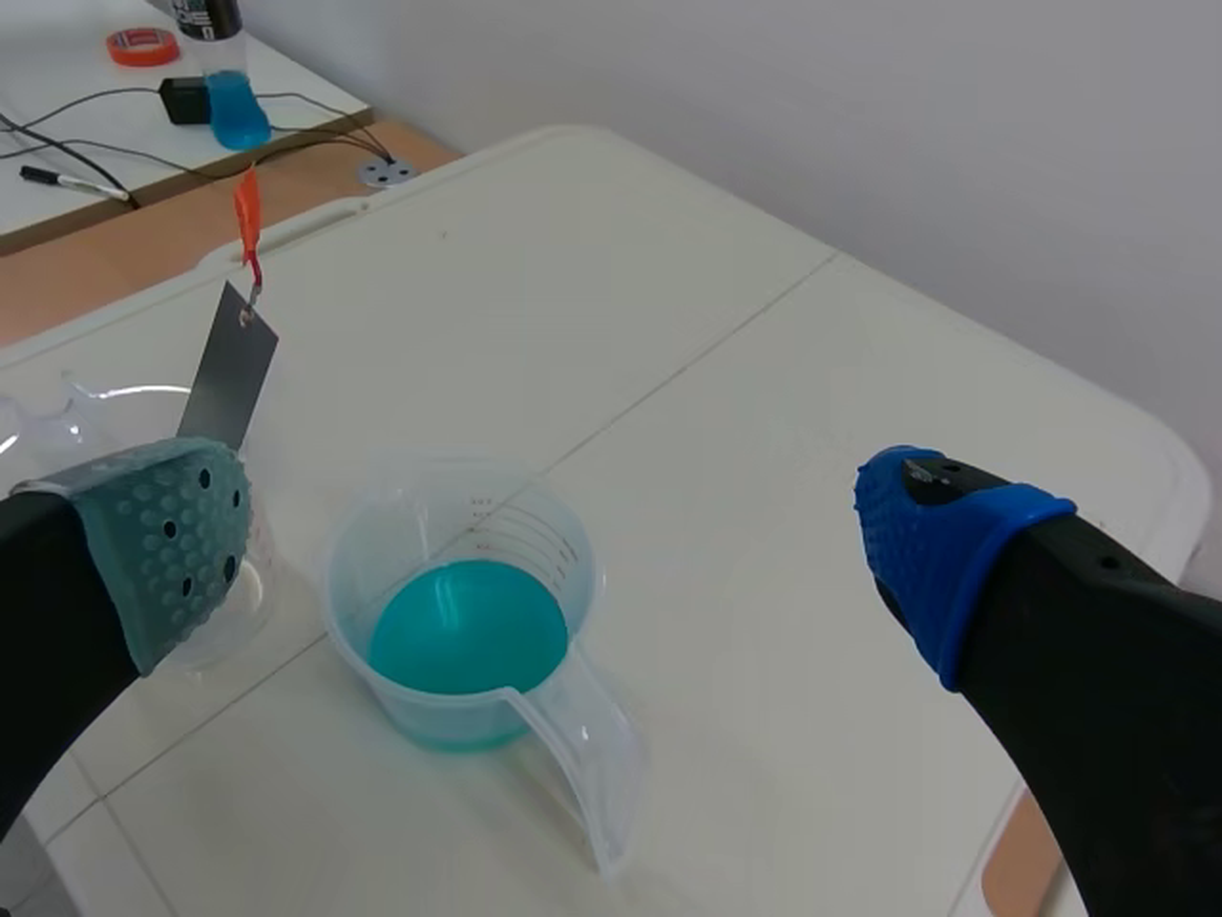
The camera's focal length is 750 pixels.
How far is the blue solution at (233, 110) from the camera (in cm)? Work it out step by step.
True size ~ 6.3 cm
Edge pixels: (210, 121), (255, 100)
Apparent size = sqrt((255 - 210)**2 + (121 - 100)**2) = 50 px
Distance = focal length * true size / apparent size = 750 * 6.3 / 50 = 94.5 cm
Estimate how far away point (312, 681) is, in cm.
31.2
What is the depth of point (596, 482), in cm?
39.4
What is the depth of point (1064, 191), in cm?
54.2
